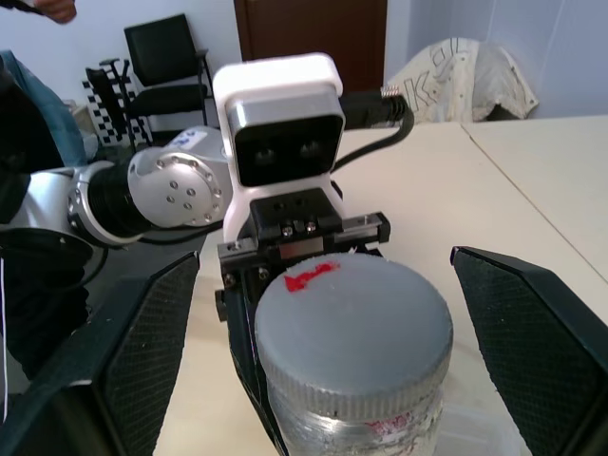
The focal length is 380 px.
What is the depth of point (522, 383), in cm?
7.3
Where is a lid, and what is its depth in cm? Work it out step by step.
Location: (354, 337)
Opposite edges: (256, 337), (451, 337)
Apparent size = 451 - 256 = 195 px
Actual size ≈ 4.8 cm
Depth = focal length · actual size / apparent size = 380 · 4.8 / 195 = 9.4 cm
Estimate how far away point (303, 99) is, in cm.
14.2
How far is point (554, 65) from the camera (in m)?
0.952
